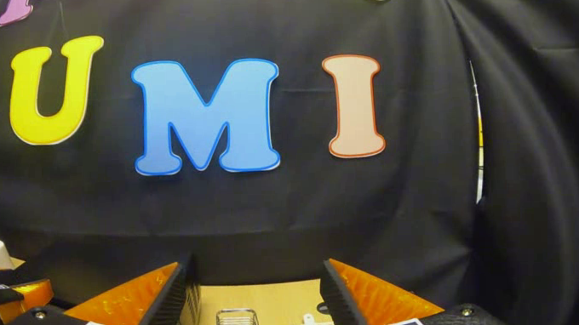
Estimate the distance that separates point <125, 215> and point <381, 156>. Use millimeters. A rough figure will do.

661 mm.

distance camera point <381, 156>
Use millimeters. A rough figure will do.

680 mm.

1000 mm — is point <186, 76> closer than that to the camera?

Yes.

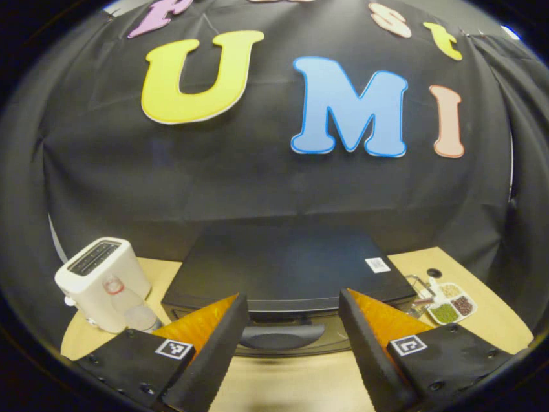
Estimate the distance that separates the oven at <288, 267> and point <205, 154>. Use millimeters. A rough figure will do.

369 mm.

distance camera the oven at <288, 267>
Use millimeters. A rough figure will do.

297 mm.

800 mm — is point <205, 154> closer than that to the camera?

Yes.

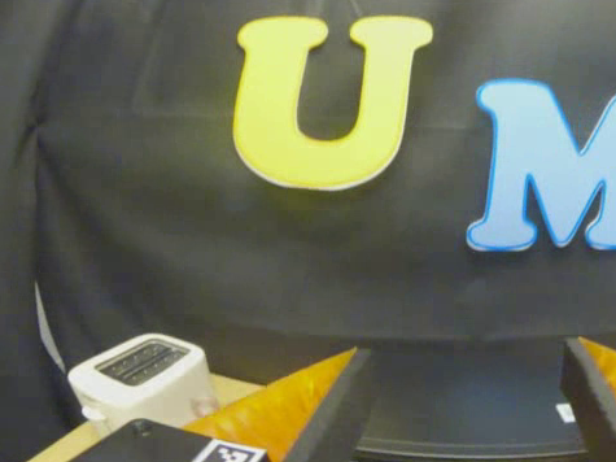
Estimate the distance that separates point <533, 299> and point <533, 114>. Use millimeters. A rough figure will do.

359 mm.

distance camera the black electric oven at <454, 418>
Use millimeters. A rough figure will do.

397 mm.

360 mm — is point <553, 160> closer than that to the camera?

No.

